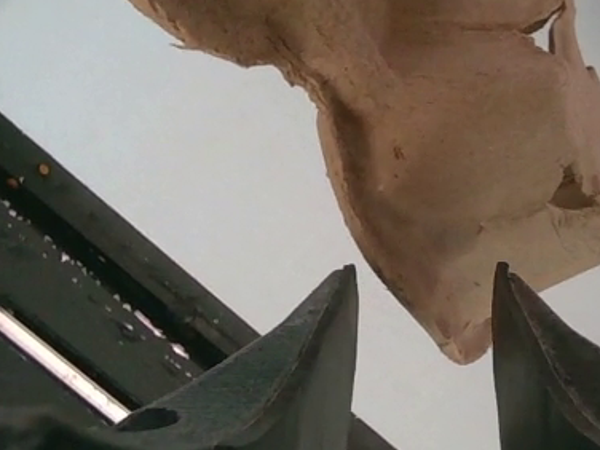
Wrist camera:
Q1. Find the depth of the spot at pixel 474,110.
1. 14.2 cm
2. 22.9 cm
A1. 1

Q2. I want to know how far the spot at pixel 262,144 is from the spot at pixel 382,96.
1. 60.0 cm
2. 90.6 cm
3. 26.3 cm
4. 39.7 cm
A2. 3

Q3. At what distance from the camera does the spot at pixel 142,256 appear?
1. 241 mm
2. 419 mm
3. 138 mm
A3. 2

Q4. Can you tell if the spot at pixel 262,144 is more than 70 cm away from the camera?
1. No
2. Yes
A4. 1

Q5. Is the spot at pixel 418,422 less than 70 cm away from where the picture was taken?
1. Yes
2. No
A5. 1

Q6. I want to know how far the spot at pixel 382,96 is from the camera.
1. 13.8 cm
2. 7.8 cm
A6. 1

